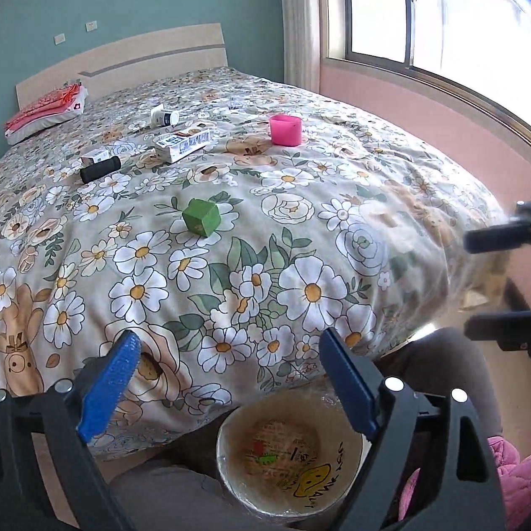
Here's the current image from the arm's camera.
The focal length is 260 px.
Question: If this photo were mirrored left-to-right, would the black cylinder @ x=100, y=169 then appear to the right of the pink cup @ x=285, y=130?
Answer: yes

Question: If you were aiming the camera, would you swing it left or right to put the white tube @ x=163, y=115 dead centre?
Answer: left

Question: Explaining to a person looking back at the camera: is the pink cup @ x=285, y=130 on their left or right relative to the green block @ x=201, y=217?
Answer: left

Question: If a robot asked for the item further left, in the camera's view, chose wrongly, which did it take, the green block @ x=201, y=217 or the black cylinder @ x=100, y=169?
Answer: the green block

